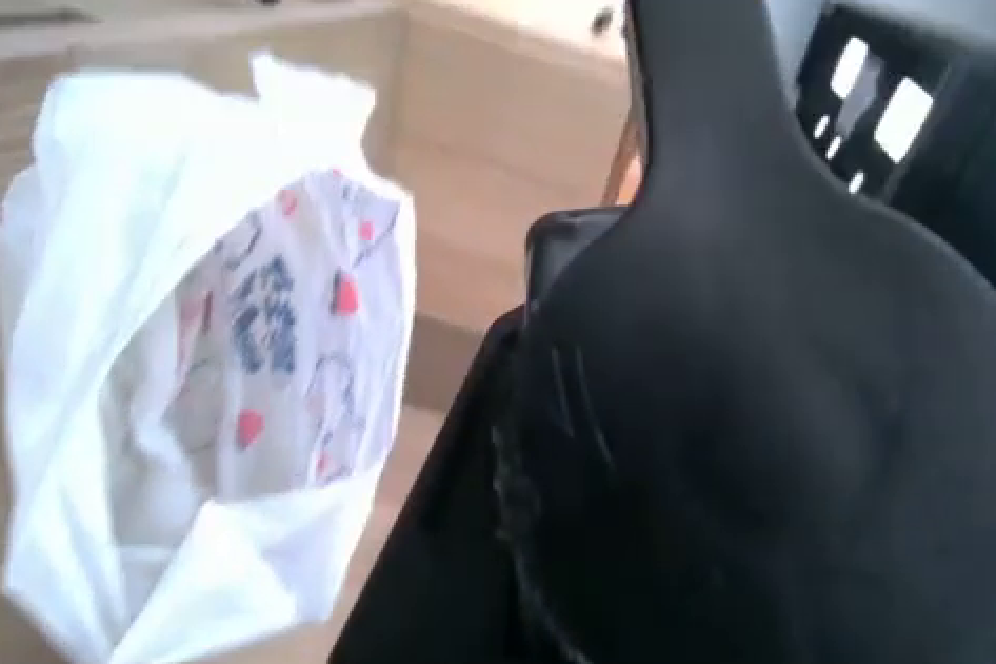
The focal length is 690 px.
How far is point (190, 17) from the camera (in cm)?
40.3
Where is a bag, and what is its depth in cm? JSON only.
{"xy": [207, 433], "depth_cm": 50.8}
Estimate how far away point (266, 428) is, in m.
0.520
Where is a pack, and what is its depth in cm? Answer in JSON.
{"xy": [274, 346], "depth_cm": 50.7}
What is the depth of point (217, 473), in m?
0.508
